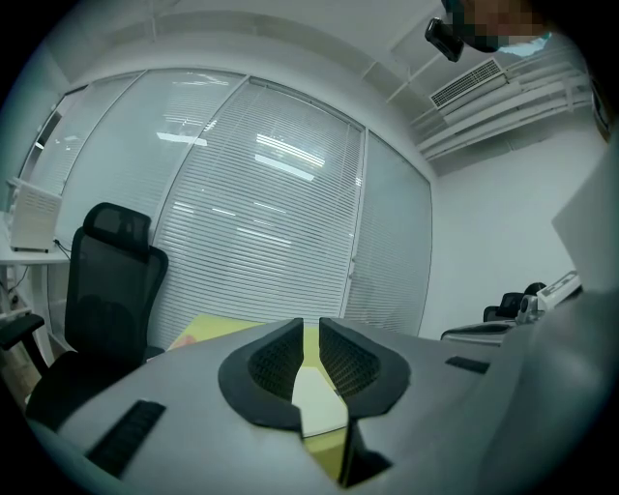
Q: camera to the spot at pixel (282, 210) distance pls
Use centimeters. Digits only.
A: 74.3
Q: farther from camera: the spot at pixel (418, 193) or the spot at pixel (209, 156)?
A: spot at pixel (418, 193)
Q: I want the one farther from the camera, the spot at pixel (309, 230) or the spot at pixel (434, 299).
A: spot at pixel (434, 299)
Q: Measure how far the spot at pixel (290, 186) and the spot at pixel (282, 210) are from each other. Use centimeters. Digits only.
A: 15.2
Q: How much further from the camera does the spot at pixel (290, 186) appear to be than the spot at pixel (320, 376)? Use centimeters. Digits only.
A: 44.4
